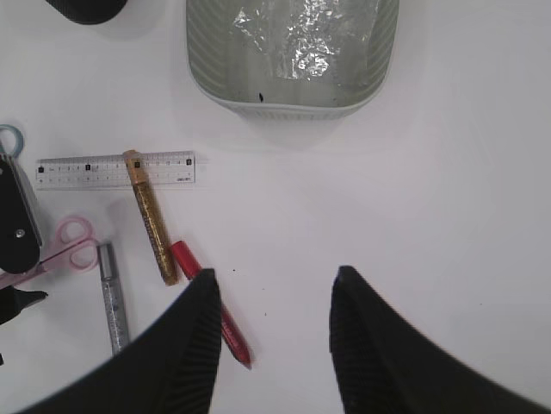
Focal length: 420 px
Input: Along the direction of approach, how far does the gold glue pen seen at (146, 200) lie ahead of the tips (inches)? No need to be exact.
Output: The gold glue pen seen at (146, 200) is 10 inches ahead.
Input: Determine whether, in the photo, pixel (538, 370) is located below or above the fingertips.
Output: Pixel (538, 370) appears below the fingertips in the photo.
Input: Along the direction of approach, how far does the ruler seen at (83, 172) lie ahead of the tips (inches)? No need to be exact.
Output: The ruler seen at (83, 172) is 11 inches ahead.
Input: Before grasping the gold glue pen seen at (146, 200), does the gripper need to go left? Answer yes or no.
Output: yes
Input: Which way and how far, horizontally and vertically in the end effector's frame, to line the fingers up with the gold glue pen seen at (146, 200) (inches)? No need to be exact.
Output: In the gripper's frame, pointing the fingers straight at the gold glue pen seen at (146, 200) calls for a shift of 4 inches to the left and 4 inches down.
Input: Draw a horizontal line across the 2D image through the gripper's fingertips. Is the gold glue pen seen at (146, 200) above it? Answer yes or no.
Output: Yes.
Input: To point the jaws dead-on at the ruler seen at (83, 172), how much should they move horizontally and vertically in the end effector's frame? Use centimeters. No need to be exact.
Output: The alignment correction needed for the ruler seen at (83, 172) in the gripper's own frame is 18 centimeters to the left and 8 centimeters down.
